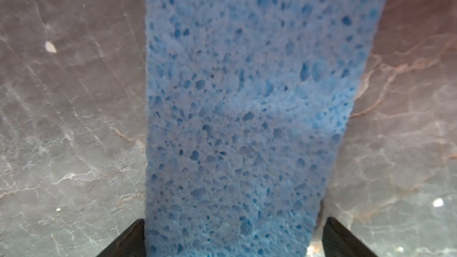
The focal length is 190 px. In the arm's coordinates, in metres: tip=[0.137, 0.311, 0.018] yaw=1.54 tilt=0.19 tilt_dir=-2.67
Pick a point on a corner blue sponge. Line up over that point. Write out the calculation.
Corner blue sponge: pixel (257, 47)
Where the gripper would land: (230, 231)
Error right in the picture ≈ 0.011 m
Error up in the picture ≈ 0.080 m
Picture right, in the arm's axes = (cos(yaw), sin(yaw)) = (cos(1.54), sin(1.54)) = (0.031, 1.000)
Picture up, in the arm's axes = (-sin(yaw), cos(yaw)) = (-1.000, 0.031)
Move = error right * picture right + error up * picture up = 0.011 * (0.031, 1.000) + 0.080 * (-1.000, 0.031) = (-0.080, 0.013) m
Goal = tip + move = (0.137, 0.311) + (-0.080, 0.013) = (0.057, 0.324) m
Distance to move = sqrt((-0.080)^2 + 0.013^2) = 0.081 m
Lined up to begin with (within 0.02 m)? 0.081 >= 0.02, so no
